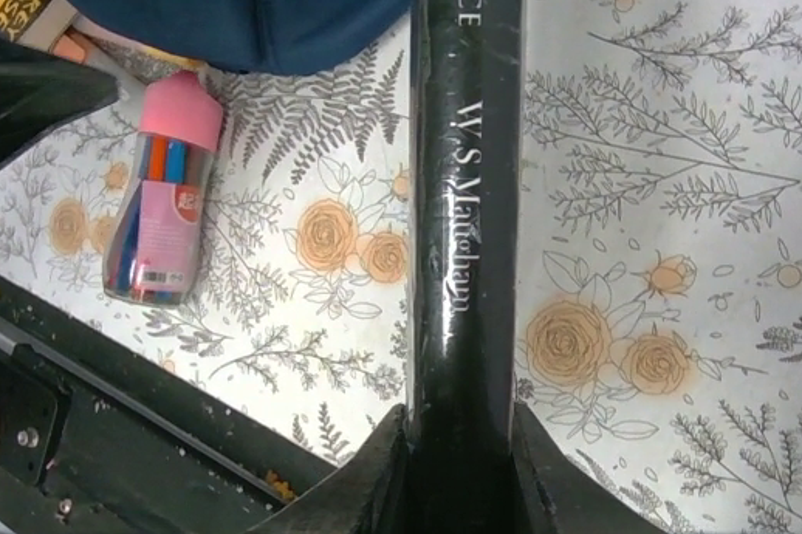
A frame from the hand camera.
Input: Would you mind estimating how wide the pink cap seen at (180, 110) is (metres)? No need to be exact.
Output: The width of the pink cap seen at (180, 110) is 0.04 metres.
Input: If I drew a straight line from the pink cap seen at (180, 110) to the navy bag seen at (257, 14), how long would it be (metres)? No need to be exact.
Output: The 3D distance between the pink cap seen at (180, 110) and the navy bag seen at (257, 14) comes to 0.07 metres.
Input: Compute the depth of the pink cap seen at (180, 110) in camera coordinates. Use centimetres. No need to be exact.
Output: From the viewpoint of this photo, the pink cap seen at (180, 110) is 37 centimetres away.
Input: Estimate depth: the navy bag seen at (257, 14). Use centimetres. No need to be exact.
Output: From the lens, the navy bag seen at (257, 14) is about 33 centimetres away.
